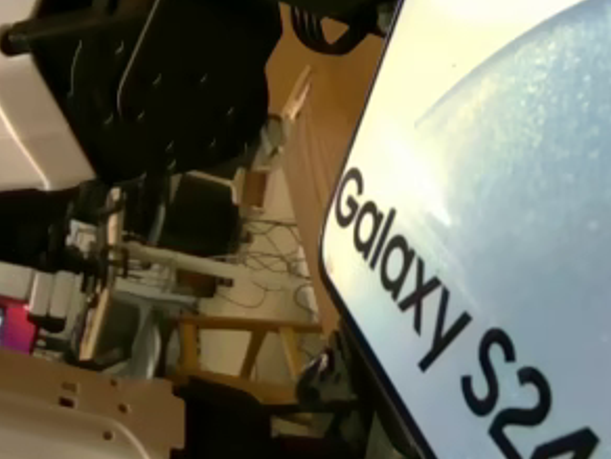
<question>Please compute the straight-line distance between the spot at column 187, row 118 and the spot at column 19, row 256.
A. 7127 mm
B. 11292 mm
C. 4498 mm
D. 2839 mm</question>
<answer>D</answer>
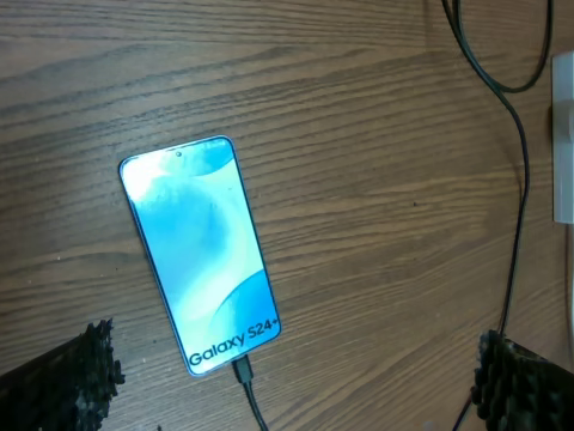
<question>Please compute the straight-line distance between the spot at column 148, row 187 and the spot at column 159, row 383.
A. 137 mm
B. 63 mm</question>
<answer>A</answer>
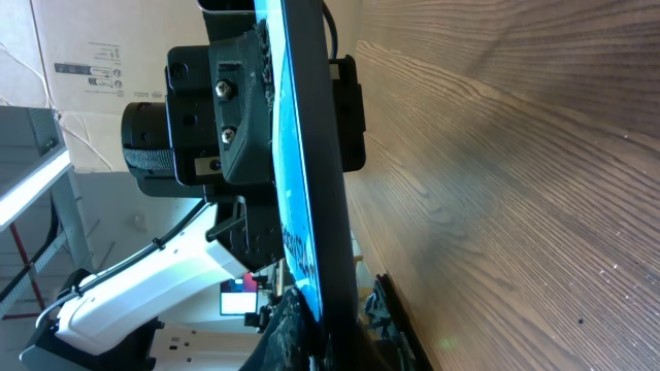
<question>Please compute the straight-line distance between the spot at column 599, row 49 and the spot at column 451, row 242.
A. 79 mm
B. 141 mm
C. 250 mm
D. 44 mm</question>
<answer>C</answer>
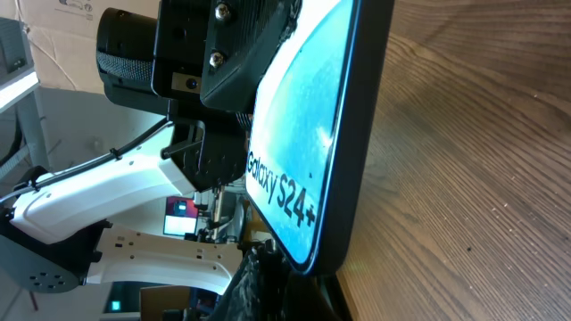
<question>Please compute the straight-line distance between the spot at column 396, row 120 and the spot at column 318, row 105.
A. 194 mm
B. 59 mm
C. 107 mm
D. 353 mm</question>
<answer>D</answer>
